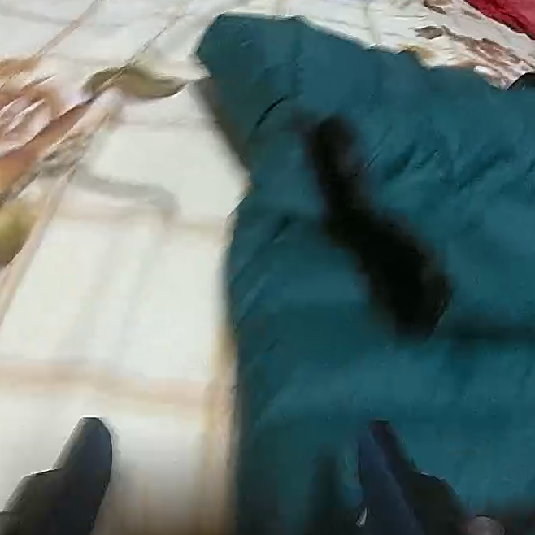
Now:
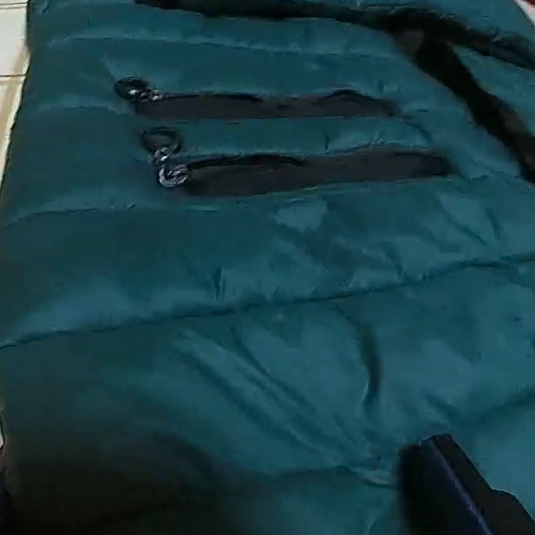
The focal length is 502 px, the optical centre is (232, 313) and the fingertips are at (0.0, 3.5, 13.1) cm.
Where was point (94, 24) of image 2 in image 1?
[325, 364]
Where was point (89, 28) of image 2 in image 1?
[318, 371]
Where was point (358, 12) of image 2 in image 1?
out of view
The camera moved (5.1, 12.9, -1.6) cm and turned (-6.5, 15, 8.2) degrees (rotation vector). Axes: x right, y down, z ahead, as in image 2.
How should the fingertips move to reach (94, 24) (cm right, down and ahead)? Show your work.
In image 1: (325, 364)
Lens distortion: too large to triangulate
Depth by eye ≈ 18.8 cm
Right of the camera ≈ -6.0 cm
Down from the camera ≈ -12.7 cm
Offset = (right, down, depth) - fingertips = (-6.0, -12.7, 18.8) - (0.0, 3.5, 13.1) = (-6.0, -16.2, 5.7) cm
Between the fingers? no
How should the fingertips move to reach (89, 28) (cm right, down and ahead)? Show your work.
In image 1: (318, 371)
Lens distortion: too large to triangulate
Depth by eye ≈ 18.6 cm
Right of the camera ≈ -6.2 cm
Down from the camera ≈ -12.4 cm
Offset = (right, down, depth) - fingertips = (-6.2, -12.4, 18.6) - (0.0, 3.5, 13.1) = (-6.2, -15.9, 5.5) cm
Between the fingers? no
